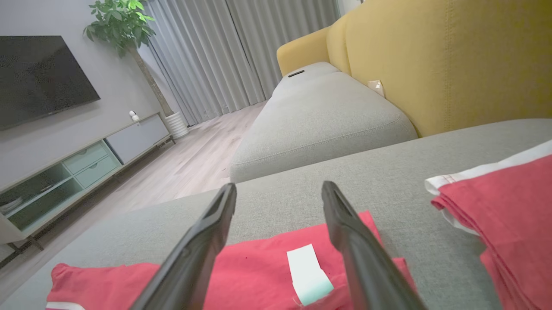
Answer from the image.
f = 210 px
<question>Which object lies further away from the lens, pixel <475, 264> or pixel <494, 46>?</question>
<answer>Pixel <494, 46></answer>
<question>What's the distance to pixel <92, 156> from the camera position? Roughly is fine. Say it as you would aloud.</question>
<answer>One hundred ninety-six centimetres</answer>
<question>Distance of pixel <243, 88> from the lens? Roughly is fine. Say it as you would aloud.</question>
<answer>Three hundred sixty-nine centimetres</answer>
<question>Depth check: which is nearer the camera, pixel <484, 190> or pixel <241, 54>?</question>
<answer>Pixel <484, 190></answer>
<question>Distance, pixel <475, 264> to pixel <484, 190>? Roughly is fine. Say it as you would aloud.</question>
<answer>Six centimetres</answer>
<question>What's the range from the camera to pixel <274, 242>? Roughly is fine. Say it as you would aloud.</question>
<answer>Twenty-three centimetres</answer>
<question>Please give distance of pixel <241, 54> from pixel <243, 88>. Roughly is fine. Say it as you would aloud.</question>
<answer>Fifty-four centimetres</answer>
